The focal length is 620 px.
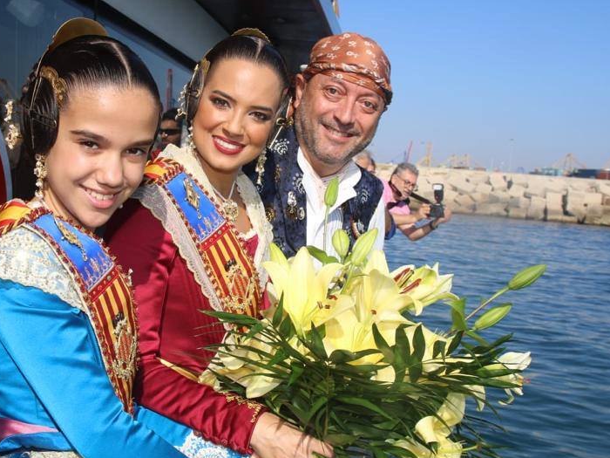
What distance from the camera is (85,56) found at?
4.51ft

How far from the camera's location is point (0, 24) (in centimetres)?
243

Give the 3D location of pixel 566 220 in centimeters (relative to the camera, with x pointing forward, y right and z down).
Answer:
(3281, 1323, -44)

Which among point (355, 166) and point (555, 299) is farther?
point (555, 299)

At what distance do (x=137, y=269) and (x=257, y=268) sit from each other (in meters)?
0.47

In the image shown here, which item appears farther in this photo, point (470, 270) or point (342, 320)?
point (470, 270)

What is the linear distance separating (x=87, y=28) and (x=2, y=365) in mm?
831

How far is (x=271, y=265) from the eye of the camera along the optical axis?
1522mm

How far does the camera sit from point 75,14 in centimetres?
315

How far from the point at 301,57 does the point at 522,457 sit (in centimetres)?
581

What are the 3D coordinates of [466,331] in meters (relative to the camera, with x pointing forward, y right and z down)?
(1.49, 0.38, 0.24)

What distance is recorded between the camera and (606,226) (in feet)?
105

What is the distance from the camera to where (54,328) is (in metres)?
1.22

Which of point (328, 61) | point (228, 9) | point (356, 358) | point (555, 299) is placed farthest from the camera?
point (555, 299)

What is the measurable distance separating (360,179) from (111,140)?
5.10 ft

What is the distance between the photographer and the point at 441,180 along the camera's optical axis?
38242 millimetres

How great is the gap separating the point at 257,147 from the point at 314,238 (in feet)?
2.71

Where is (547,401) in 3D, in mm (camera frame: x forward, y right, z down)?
(6480, 2425, 1734)

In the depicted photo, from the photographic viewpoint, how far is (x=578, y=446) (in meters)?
5.56

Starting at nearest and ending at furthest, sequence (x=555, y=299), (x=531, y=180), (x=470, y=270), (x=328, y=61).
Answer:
(x=328, y=61)
(x=555, y=299)
(x=470, y=270)
(x=531, y=180)

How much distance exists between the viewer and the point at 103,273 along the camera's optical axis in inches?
55.5

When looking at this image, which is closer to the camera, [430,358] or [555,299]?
[430,358]

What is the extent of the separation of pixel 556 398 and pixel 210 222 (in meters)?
5.89
